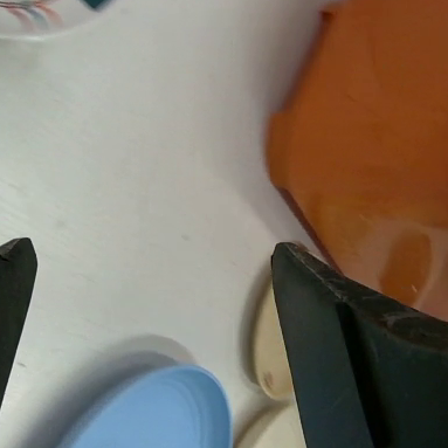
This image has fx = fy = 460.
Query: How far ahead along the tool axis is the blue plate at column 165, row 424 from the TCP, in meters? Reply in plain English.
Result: Looking down the gripper's axis, the fingertips are behind the blue plate at column 165, row 424 by 0.007 meters.
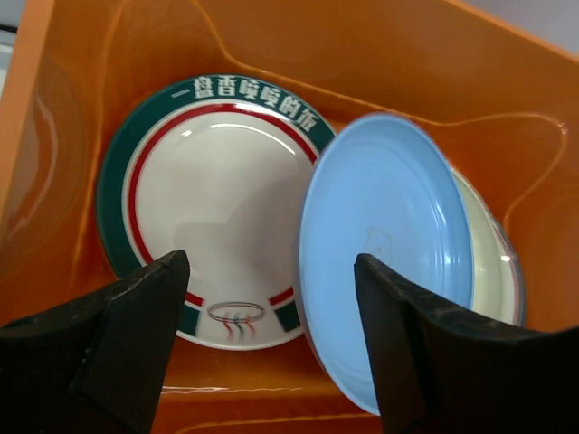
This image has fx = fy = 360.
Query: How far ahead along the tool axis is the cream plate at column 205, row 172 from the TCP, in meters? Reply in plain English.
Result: Looking down the gripper's axis, the fingertips are behind the cream plate at column 205, row 172 by 0.109 meters.
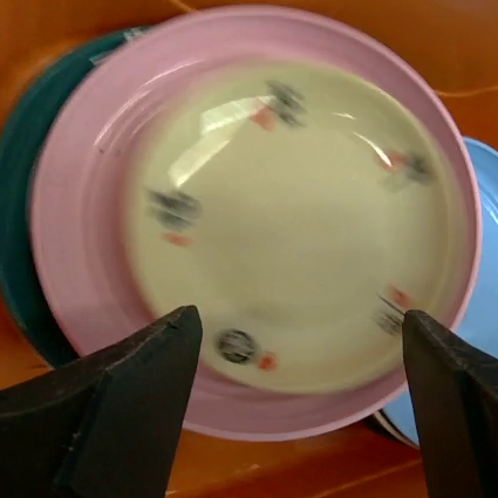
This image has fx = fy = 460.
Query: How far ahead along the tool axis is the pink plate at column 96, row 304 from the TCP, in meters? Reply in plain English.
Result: Looking down the gripper's axis, the fingertips are behind the pink plate at column 96, row 304 by 0.018 meters.
